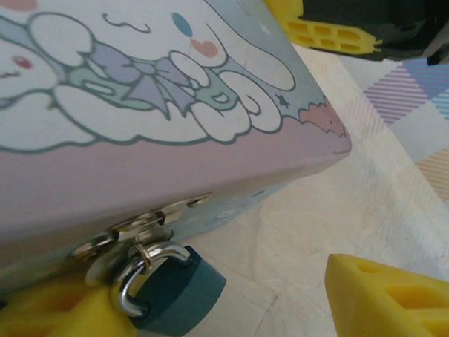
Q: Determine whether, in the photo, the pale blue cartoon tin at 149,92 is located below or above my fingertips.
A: Above
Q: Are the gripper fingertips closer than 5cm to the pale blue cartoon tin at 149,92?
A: No
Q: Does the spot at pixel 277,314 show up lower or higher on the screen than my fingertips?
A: Lower
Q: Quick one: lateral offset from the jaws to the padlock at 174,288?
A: Left by 0.6in
